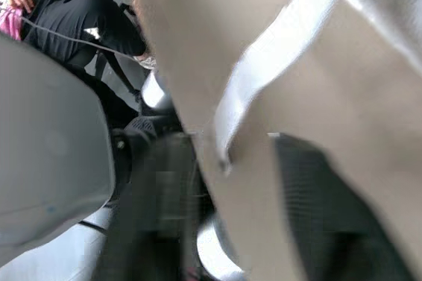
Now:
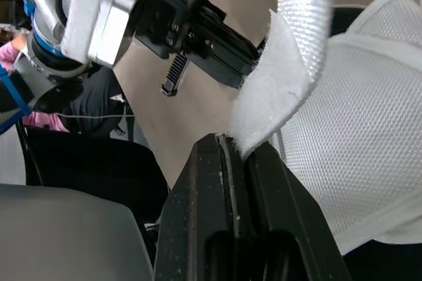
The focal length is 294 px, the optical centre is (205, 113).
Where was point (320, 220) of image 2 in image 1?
on the gripper
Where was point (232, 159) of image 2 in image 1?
on the gripper
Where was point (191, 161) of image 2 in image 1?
on the gripper
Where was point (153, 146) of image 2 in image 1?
[143, 20]
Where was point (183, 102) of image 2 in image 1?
out of view
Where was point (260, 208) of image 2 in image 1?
on the gripper
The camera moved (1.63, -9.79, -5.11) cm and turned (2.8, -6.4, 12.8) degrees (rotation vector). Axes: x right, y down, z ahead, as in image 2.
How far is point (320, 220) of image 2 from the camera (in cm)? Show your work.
Match in image 1: it moves with the camera, so can't triangulate
Depth by eye ≈ 6.2 cm
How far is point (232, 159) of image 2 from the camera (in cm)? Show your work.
Match in image 1: it moves with the camera, so can't triangulate
Depth by eye ≈ 7.1 cm
